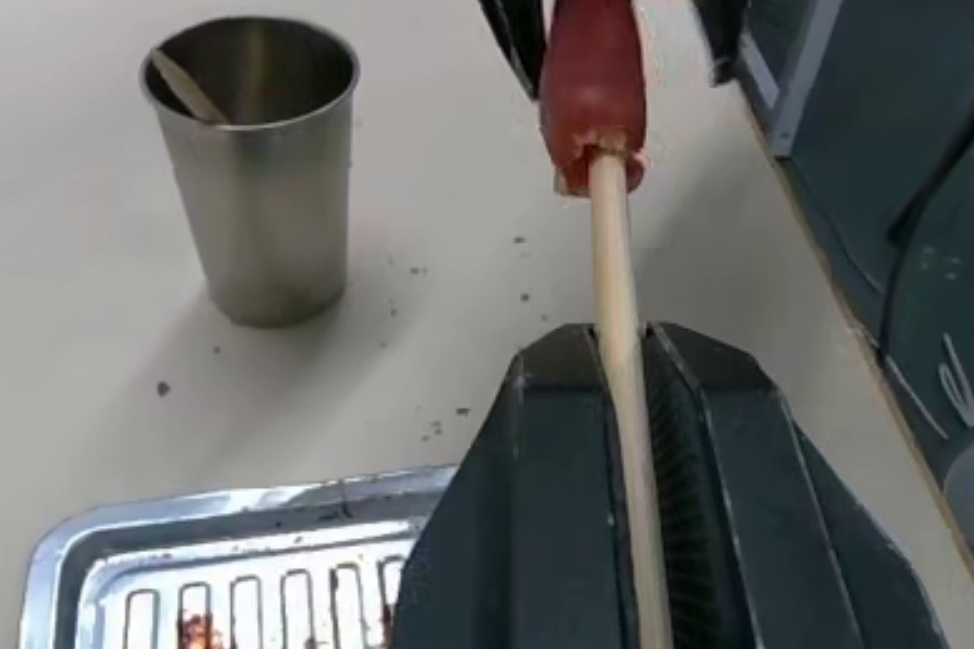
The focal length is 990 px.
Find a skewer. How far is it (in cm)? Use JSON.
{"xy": [617, 329], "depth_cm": 9.6}
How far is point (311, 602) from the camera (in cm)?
23.5
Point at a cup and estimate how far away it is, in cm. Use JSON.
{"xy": [254, 171], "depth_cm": 26.9}
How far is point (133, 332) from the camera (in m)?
0.306
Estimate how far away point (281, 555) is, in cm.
24.4
